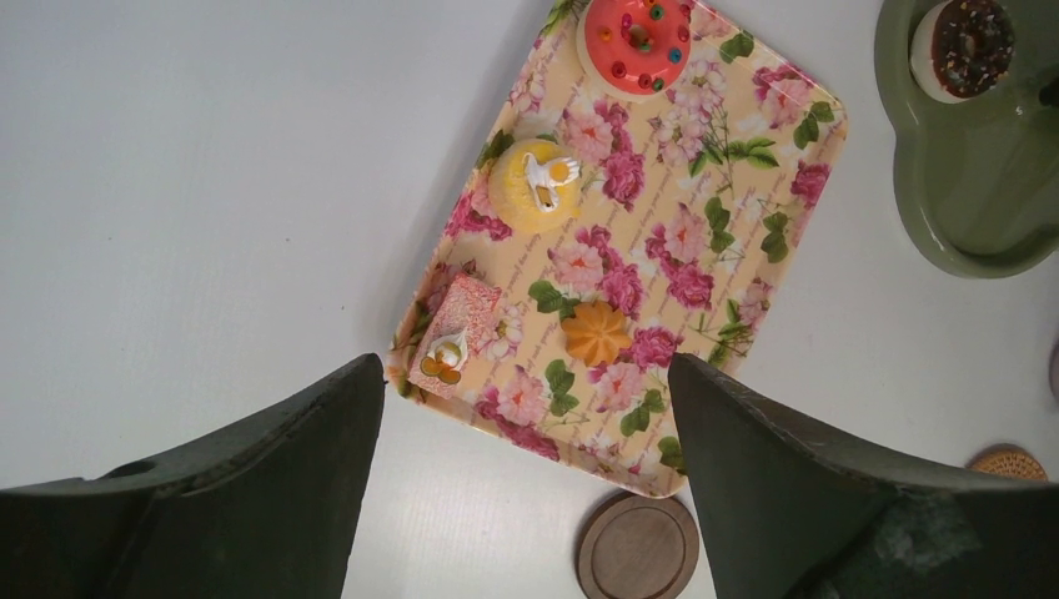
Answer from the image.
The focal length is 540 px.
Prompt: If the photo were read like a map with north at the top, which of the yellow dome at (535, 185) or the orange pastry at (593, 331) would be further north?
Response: the yellow dome

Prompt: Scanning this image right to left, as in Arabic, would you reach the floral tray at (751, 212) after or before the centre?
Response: before

